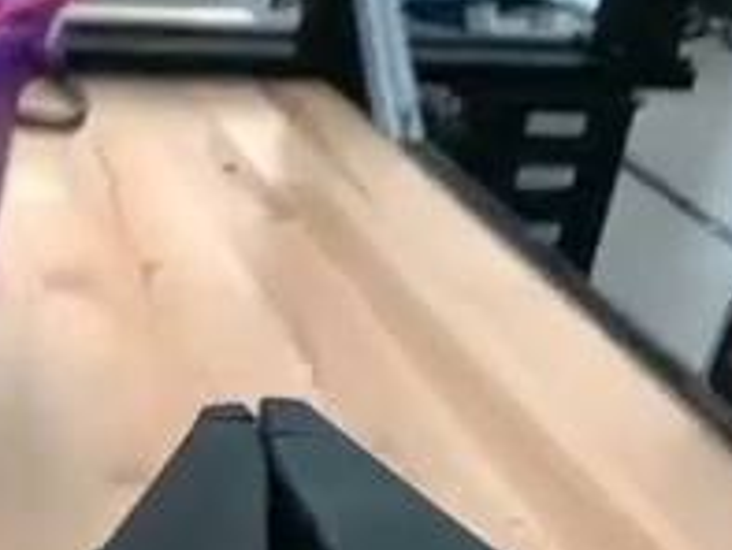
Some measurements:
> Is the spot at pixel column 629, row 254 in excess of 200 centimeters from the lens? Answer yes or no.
yes
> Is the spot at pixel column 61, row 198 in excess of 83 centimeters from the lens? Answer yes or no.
no
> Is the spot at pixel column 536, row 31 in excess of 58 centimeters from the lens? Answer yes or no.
yes
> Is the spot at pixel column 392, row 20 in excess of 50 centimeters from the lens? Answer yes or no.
yes
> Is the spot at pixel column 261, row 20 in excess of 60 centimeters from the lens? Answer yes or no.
yes
